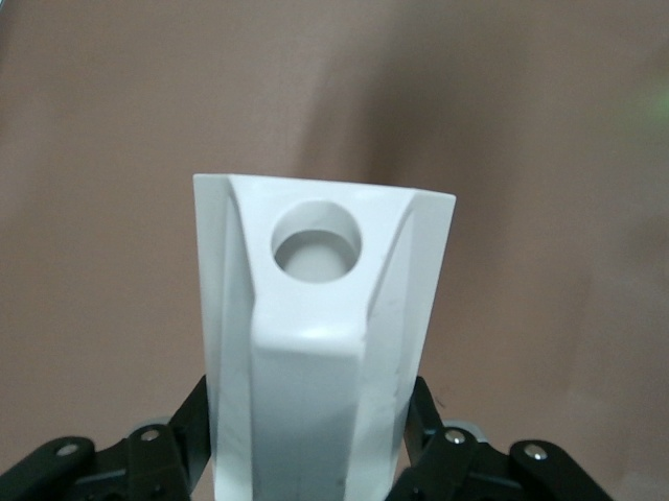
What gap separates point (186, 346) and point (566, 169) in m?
0.57

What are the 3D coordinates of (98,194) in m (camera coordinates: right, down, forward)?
(-0.295, -0.075, 0.496)

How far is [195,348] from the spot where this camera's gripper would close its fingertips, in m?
0.38

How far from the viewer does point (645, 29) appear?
24.35 inches

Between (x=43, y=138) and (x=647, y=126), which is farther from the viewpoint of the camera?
(x=647, y=126)

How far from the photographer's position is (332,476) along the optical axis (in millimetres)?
135

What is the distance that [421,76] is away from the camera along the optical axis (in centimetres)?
56.3

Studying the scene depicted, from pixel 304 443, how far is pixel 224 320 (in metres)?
0.05

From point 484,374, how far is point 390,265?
476 millimetres

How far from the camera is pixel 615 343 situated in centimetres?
56.9

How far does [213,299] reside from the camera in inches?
5.46

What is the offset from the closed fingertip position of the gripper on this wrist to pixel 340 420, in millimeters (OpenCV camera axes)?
(11, -11, -40)

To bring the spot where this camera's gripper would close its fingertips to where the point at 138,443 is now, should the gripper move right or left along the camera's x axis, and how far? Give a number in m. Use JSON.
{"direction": "left", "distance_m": 0.043}

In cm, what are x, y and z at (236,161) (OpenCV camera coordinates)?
(-13.0, -12.1, 52.1)

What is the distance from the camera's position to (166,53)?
1.707ft

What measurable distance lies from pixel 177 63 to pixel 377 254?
1.696ft

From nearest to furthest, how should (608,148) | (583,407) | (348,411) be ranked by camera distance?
1. (348,411)
2. (583,407)
3. (608,148)

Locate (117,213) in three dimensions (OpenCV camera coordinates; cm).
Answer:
(-27.2, -5.1, 49.8)

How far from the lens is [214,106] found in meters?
0.52

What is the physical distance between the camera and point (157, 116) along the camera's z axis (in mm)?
513

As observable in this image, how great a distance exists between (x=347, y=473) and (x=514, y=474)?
5.9 cm

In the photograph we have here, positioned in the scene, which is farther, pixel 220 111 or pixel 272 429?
pixel 220 111

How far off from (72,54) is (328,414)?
58.7 cm

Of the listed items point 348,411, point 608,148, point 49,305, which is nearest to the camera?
point 348,411

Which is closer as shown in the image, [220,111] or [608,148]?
[220,111]

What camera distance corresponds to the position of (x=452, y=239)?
1.801 feet

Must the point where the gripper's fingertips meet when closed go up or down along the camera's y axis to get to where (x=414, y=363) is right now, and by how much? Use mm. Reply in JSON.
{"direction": "up", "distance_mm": 21}
